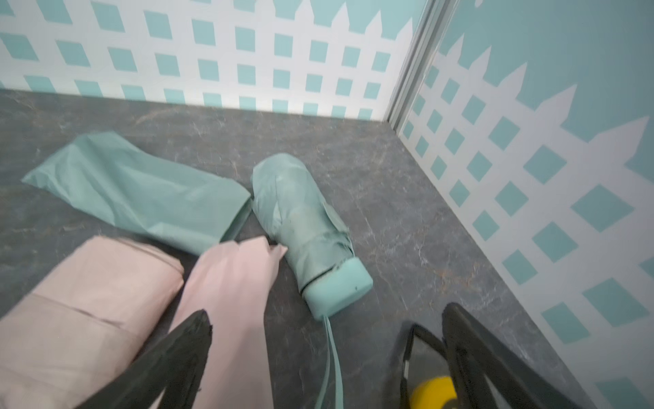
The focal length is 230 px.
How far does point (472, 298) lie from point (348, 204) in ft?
0.514

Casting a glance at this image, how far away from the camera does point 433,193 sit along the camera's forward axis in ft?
1.107

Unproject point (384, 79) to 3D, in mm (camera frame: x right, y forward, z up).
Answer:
(129, 467, 226)

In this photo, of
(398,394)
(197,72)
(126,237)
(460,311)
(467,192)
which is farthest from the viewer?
(197,72)

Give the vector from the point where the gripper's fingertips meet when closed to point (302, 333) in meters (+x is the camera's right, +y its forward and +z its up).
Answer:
(-0.016, 0.083, -0.047)

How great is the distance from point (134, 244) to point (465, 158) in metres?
0.397

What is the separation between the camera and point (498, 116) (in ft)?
0.954

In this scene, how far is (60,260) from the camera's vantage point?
182 millimetres

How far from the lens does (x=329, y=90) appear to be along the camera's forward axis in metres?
0.460

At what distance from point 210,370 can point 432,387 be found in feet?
0.440

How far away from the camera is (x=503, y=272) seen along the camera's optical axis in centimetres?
28.6

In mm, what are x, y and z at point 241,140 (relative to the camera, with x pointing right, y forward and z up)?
(-118, 336, 79)

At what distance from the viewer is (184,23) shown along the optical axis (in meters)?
0.349

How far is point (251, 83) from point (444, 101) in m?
0.339

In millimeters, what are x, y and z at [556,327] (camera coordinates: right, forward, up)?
(243, 236, -125)

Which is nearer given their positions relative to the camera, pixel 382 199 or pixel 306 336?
pixel 306 336

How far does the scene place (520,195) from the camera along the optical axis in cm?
26.7

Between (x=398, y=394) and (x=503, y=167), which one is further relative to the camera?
(x=503, y=167)

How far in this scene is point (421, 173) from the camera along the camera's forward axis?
0.368 meters

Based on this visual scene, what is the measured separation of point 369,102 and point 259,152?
0.939ft

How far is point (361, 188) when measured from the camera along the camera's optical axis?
1.022 feet

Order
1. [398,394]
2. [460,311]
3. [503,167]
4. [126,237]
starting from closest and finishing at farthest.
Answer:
[460,311] < [398,394] < [126,237] < [503,167]

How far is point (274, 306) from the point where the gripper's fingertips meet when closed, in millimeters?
106

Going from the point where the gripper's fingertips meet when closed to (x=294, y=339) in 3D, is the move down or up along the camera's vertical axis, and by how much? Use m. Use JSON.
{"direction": "down", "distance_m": 0.049}

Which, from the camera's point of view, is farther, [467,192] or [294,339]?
[467,192]

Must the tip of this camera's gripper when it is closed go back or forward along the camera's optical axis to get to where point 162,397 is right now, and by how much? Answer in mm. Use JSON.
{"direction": "back", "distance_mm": 26}

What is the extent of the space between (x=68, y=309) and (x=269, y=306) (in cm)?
11.7
